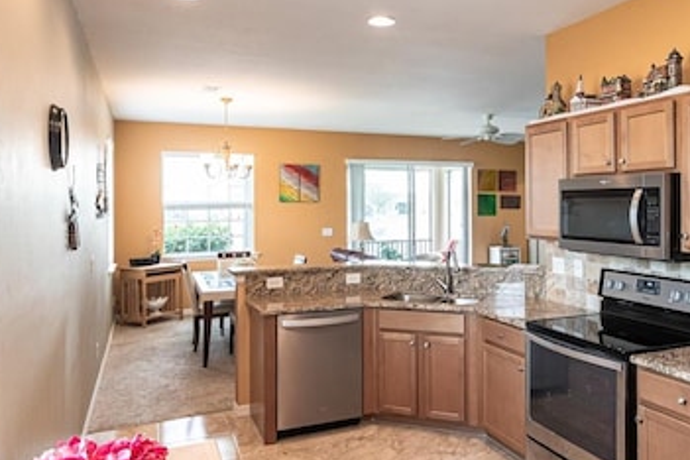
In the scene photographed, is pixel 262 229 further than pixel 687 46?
Yes

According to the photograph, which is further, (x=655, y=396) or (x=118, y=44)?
(x=118, y=44)

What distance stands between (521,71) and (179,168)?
5.16m

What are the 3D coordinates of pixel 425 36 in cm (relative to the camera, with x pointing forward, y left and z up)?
(388, -55, 131)

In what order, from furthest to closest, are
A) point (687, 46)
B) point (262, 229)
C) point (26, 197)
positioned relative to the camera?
point (262, 229) > point (687, 46) > point (26, 197)

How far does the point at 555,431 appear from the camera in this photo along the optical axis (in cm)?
283

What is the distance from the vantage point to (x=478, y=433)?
12.2 ft

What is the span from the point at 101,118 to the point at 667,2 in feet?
15.3

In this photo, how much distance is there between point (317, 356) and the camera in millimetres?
3817

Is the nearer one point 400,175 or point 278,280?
point 278,280

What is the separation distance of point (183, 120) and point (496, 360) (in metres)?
5.93

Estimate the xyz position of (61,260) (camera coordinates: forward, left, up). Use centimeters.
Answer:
(292, 130, -14)

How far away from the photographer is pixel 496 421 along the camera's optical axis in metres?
3.47

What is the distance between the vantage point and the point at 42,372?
7.61 feet

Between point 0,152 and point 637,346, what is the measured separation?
240 centimetres

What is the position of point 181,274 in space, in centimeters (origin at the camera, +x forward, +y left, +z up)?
(783, 204, -55)

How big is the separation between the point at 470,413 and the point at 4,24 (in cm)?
312

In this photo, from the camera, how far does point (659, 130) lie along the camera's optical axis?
8.52 feet

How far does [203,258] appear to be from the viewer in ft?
27.5

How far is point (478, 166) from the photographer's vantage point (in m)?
9.71

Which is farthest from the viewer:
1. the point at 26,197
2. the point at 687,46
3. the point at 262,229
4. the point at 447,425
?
the point at 262,229

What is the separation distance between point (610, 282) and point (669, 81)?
1101mm

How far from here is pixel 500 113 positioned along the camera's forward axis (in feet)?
22.6
